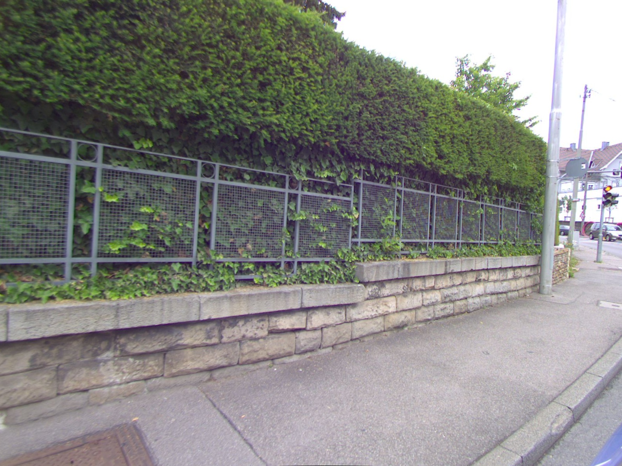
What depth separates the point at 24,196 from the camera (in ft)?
8.68

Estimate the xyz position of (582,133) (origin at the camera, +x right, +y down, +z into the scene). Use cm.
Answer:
(1707, -605, 2348)

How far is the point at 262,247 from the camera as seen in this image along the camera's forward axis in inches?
141

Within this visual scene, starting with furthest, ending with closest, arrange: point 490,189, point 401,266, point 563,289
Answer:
point 563,289
point 490,189
point 401,266

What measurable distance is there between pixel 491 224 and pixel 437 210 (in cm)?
188

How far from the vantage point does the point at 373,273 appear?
4.20 meters

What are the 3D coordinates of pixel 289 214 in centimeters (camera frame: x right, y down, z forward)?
(-20, -17, 377)

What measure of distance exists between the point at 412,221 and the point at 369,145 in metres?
1.45

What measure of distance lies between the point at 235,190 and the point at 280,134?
641 mm

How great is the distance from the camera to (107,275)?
112 inches

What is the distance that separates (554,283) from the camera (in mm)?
7997

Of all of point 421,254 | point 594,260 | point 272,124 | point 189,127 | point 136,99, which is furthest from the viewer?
point 594,260

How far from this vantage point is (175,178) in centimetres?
321

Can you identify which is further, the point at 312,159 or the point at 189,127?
the point at 312,159

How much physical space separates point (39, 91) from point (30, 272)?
3.69ft

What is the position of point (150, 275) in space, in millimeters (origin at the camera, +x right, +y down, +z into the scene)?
(-1211, 310, 2980)

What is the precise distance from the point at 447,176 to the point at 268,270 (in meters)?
3.45

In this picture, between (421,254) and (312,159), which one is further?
(421,254)

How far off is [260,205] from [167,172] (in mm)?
904

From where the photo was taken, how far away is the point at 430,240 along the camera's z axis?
18.3 ft

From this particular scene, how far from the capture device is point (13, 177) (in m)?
2.64

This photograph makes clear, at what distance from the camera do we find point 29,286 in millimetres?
2523

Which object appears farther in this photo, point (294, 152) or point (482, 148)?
point (482, 148)
